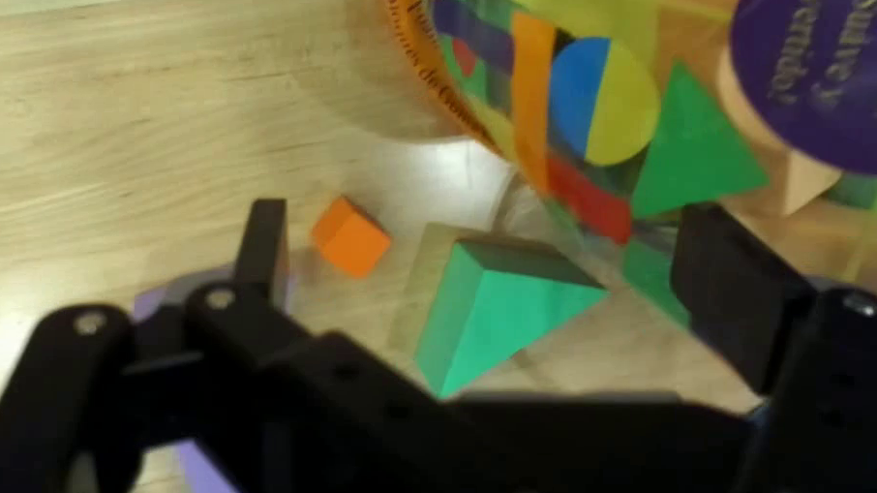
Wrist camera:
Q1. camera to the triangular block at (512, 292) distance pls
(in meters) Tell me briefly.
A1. The depth of the triangular block at (512, 292) is 0.348 meters.

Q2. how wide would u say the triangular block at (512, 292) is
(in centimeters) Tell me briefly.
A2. Measured across, the triangular block at (512, 292) comes to 6.2 centimeters.

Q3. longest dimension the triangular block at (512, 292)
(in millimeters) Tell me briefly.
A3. The longest side of the triangular block at (512, 292) is approximately 87 millimeters.

